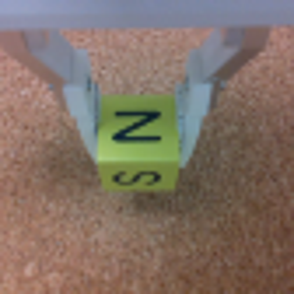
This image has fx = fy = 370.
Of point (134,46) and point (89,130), point (89,130) is higher.
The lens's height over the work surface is 8 inches.
